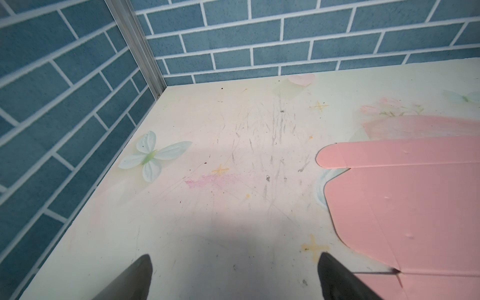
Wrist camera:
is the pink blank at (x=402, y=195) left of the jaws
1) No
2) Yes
1
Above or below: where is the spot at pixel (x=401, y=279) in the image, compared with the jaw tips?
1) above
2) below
2
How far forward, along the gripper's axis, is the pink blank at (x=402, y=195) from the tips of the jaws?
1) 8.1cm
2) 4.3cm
1
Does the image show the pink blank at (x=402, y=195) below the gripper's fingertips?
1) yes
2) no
2
